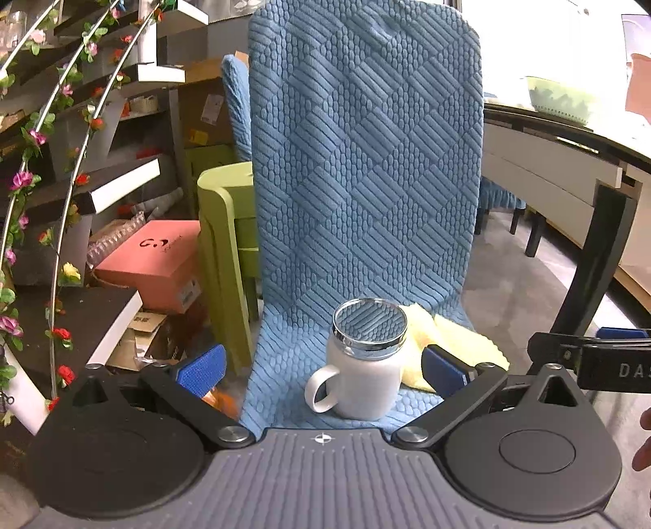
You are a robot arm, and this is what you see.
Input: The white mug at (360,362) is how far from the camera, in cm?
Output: 27.3 cm.
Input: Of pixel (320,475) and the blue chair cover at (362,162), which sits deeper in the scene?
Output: The blue chair cover at (362,162).
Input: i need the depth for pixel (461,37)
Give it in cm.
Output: 30.6 cm.
